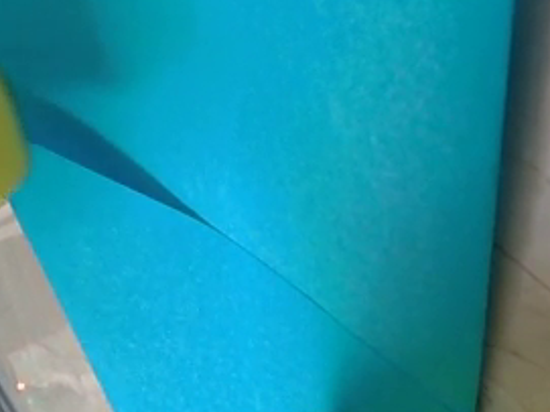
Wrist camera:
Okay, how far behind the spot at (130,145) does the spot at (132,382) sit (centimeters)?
Depth-wise, the spot at (132,382) exceeds the spot at (130,145) by 3.4 cm.
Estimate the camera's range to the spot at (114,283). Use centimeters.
The distance from the camera to the spot at (114,283) is 13.2 cm.
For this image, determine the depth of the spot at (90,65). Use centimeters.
The spot at (90,65) has a depth from the camera of 10.9 cm.
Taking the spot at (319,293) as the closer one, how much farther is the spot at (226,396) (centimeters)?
The additional distance from the camera to the spot at (226,396), beyond the spot at (319,293), is 2.8 cm.
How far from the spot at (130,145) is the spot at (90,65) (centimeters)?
The vector from the spot at (90,65) to the spot at (130,145) has a length of 1.2 cm.
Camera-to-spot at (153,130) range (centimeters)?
The camera sees the spot at (153,130) at a depth of 10.3 cm.
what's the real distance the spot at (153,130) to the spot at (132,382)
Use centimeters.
A string stretched from the spot at (153,130) to the spot at (132,382) would measure 5.7 cm.
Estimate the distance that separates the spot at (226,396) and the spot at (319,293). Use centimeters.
The distance of the spot at (226,396) from the spot at (319,293) is about 3.5 cm.
